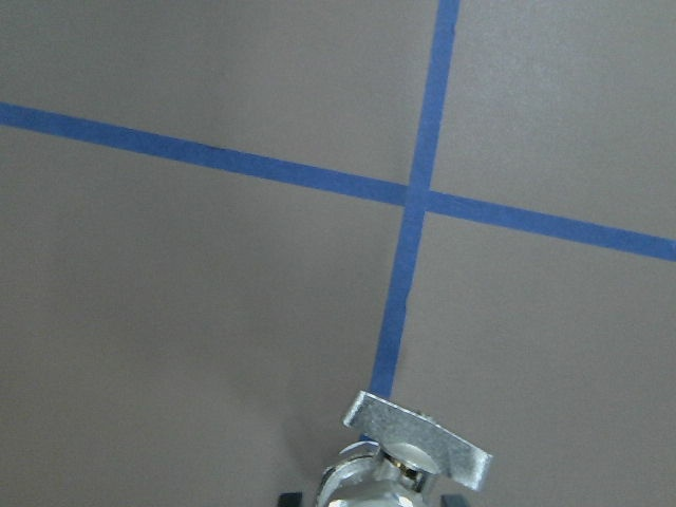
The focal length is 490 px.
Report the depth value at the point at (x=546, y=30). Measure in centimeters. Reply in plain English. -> The point at (x=546, y=30) has a depth from the camera of 23.3 centimeters.
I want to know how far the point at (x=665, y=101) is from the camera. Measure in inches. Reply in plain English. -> The range from the camera to the point at (x=665, y=101) is 9.2 inches.
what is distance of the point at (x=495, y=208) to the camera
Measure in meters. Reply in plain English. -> Relative to the camera, the point at (x=495, y=208) sits at a depth of 0.225 meters.
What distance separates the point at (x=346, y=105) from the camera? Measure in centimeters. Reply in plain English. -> The point at (x=346, y=105) sits 22.6 centimeters from the camera.
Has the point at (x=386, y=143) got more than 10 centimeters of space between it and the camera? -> yes
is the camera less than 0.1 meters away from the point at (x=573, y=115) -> no
